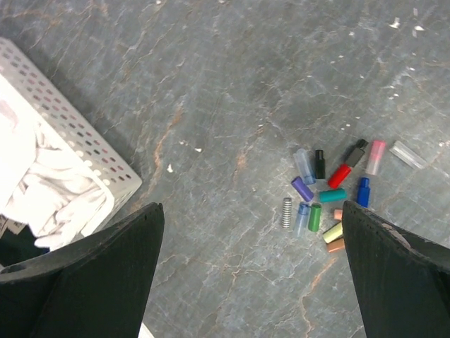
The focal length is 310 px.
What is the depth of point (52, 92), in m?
0.389
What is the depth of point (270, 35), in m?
0.353
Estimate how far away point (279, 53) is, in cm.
35.4
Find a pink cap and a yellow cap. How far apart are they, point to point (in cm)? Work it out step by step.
Pink cap: at (379, 145), depth ≈ 34.5 cm
Yellow cap: at (333, 233), depth ≈ 36.8 cm
Difference across the image ≈ 11.5 cm
Depth difference = 36.8 - 34.5 = 2.3 cm
Distance = √(difference across the image² + depth difference²) = √(11.5² + 2.3²) = 11.7 cm
